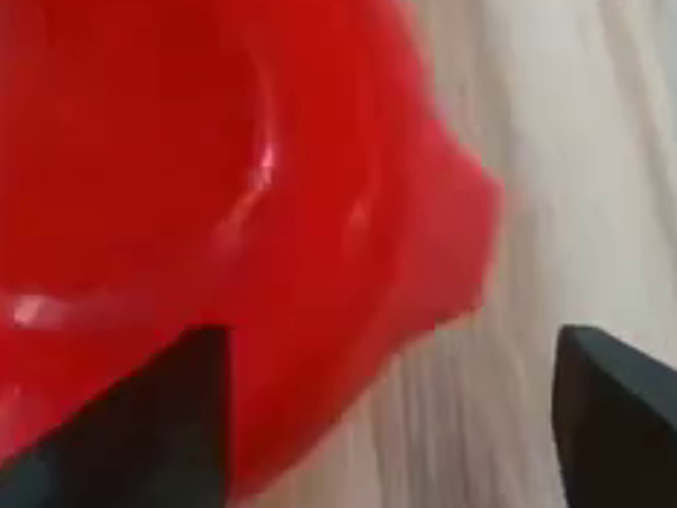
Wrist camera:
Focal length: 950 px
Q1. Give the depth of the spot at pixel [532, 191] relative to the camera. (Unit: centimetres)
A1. About 14.9 centimetres.

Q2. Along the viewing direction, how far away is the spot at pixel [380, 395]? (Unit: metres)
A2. About 0.134 metres.

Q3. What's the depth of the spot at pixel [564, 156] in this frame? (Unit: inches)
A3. About 6.0 inches.

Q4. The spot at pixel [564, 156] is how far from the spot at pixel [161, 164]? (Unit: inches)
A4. About 2.5 inches.

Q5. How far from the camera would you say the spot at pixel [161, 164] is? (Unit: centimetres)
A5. About 13.8 centimetres.

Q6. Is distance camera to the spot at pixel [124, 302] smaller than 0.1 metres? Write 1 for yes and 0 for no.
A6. 0

